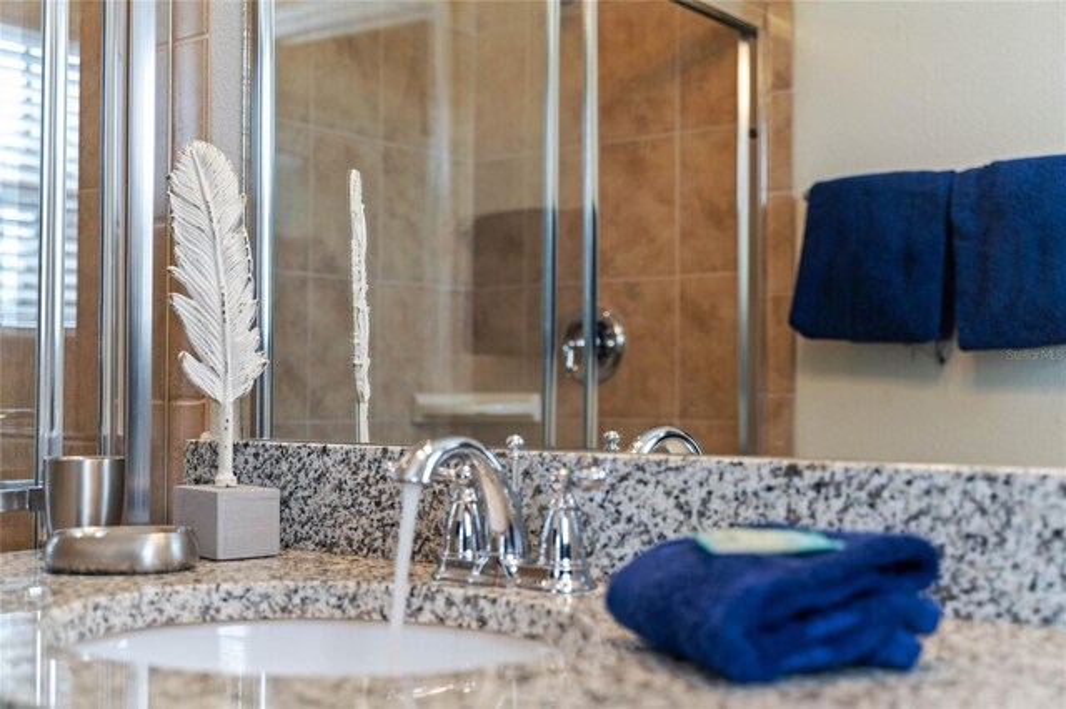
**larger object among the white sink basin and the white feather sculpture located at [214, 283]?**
The white sink basin.

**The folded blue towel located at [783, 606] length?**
Approximately 21 centimeters.

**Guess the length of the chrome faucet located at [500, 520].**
Approximately 18 centimeters.

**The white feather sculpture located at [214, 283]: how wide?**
Approximately 8 centimeters.

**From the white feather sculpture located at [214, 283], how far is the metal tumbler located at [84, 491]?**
Approximately 23 centimeters.

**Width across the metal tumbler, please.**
Approximately 8 centimeters.

